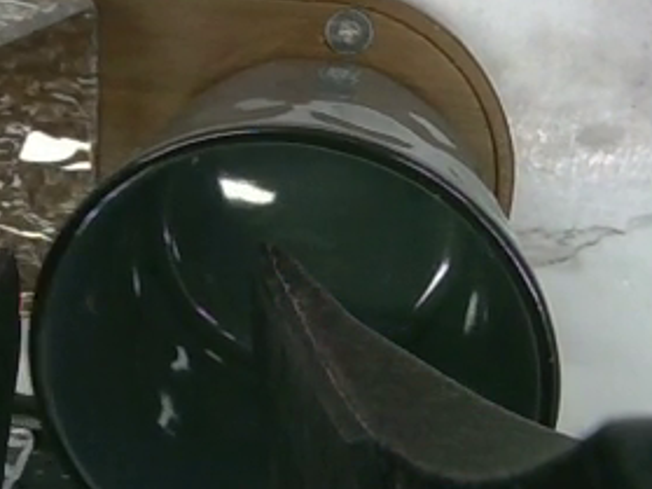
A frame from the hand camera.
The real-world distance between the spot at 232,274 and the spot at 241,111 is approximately 8.6 centimeters.
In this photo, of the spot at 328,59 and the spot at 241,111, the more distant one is the spot at 328,59.
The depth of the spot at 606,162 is 26.3 centimeters.
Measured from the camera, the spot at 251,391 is 22.7 centimeters away.
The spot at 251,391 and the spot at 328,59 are 8.3 centimeters apart.
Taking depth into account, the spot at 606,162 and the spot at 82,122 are 14.2 centimeters apart.
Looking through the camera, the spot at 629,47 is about 25.1 centimeters away.
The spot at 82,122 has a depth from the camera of 23.2 centimeters.
